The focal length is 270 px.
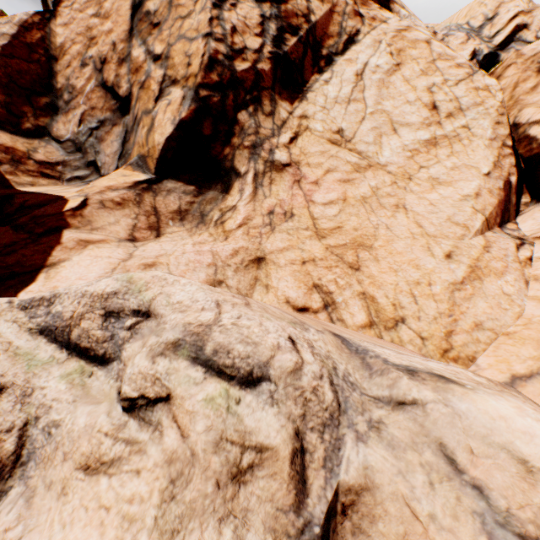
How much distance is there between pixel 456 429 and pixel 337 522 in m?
1.53

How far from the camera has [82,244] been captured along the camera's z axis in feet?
24.1

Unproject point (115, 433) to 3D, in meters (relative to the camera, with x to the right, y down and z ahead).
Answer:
(-2.04, 2.15, 3.55)

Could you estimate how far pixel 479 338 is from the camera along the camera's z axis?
767 cm

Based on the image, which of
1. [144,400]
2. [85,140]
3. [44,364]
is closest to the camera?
[144,400]

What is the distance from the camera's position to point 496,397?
2863 mm

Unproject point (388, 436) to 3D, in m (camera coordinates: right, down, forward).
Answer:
(1.31, 1.85, 2.99)

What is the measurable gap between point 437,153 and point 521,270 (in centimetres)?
564

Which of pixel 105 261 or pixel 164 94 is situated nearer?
pixel 105 261

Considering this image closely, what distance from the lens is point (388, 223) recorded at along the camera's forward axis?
384 inches

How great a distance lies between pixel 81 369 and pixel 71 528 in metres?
2.32

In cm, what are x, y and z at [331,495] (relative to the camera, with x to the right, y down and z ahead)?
(61, 224, 268)

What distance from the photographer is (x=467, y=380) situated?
3344 mm

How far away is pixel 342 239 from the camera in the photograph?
923 cm

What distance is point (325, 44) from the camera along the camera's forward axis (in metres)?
13.0

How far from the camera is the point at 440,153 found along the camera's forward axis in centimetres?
1134

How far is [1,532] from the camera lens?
3135 mm

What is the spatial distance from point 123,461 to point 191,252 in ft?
19.2

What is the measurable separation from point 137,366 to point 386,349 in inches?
147

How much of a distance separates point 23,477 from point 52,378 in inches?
50.0

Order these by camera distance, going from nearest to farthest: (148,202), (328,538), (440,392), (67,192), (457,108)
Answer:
(328,538) → (440,392) → (148,202) → (67,192) → (457,108)

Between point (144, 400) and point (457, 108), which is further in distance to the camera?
point (457, 108)
